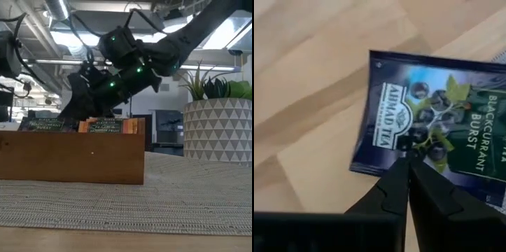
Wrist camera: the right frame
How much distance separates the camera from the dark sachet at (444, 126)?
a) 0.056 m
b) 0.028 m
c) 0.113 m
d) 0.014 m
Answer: c
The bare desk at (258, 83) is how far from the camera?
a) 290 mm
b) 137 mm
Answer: b
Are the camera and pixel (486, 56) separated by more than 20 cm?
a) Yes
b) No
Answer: b
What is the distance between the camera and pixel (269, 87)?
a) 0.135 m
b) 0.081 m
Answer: a
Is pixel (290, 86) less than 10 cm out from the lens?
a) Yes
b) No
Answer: b
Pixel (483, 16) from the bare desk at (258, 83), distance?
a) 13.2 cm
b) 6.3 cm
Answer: a
